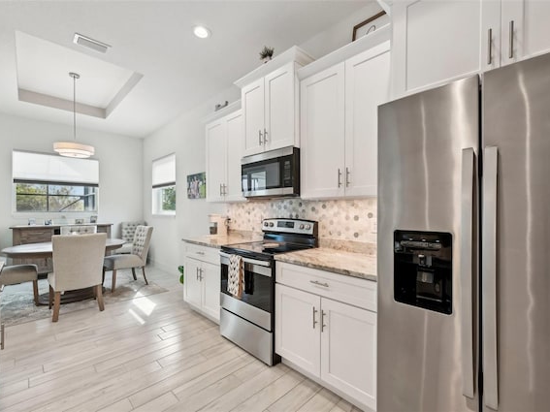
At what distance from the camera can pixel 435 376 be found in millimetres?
1199

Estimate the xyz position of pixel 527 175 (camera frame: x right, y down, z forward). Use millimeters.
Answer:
(940, -112, 971)

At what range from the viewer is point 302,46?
2890 millimetres

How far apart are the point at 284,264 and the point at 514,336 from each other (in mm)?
1390

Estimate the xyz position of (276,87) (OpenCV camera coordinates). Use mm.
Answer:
(22, -1115, 2542)

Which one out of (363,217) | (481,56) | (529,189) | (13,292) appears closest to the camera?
(529,189)

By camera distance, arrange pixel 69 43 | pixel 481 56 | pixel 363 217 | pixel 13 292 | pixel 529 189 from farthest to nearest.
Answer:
pixel 13 292
pixel 69 43
pixel 363 217
pixel 481 56
pixel 529 189

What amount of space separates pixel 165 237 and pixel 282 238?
141 inches

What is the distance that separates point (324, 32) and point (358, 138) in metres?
1.41

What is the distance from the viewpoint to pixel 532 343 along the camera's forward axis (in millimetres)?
962

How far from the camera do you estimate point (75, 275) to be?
3.25 metres

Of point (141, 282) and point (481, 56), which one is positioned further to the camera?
point (141, 282)

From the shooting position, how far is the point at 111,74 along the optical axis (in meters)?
3.91

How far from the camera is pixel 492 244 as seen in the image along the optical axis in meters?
1.02

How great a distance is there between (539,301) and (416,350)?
0.55 metres

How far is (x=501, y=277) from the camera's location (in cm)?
102

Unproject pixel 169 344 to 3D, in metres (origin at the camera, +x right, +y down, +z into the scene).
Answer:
(-1.00, 1.32, 2.61)

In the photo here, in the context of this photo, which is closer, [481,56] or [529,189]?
[529,189]

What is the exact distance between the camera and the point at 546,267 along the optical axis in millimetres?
932

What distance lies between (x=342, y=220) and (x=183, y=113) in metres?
3.86

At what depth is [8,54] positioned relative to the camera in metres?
3.11

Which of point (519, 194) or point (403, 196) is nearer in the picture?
point (519, 194)

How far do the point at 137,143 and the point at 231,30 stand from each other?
482cm
